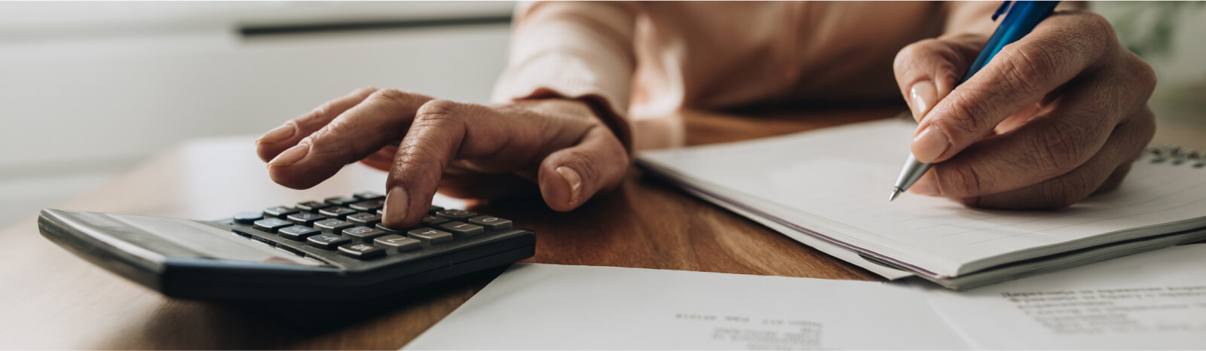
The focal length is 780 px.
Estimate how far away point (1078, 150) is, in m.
0.345
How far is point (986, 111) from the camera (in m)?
0.324
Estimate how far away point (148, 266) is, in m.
0.224
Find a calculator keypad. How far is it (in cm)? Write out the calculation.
Position in the image: (362, 228)
Edges: (234, 230), (509, 228)
Span in pixels = √((509 − 234)² + (230 − 228)²) = 275 px
True span ≈ 11.0 cm
Depth = focal length × true span ÷ span in pixels = 780 × 11.0 ÷ 275 = 31.2 cm
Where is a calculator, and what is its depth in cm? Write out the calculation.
Position in the image: (291, 250)
Edges: (45, 236), (534, 250)
Span in pixels = √((534 − 45)² + (250 − 236)²) = 489 px
True span ≈ 16.7 cm
Depth = focal length × true span ÷ span in pixels = 780 × 16.7 ÷ 489 = 26.6 cm
